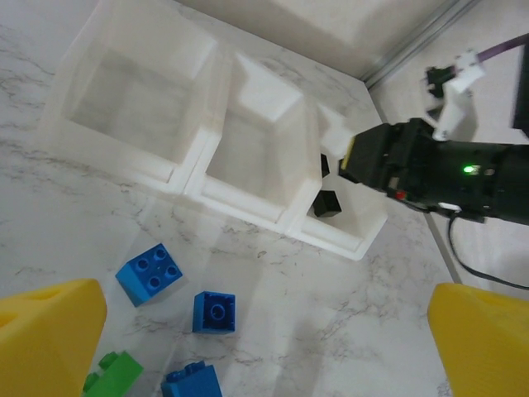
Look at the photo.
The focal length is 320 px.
In standard image coordinates, where y grows downward, which of the green lego located at column 121, row 370 or the studded blue brick located at column 153, row 270 has the smaller y value?
A: the green lego B: the studded blue brick
B
After mirroring the image left-to-right, which would appear higher, the green lego located at column 121, row 370 or the studded blue brick located at column 153, row 270?
A: the studded blue brick B: the green lego
A
For someone standing behind the camera and looking the same way, is the studded blue brick located at column 153, row 270 to their left or right?
A: left B: right
A
Which side of the studded blue brick located at column 153, row 270 do I nudge, right or left, so it ends up farther from the middle of the image?
A: right B: left
A
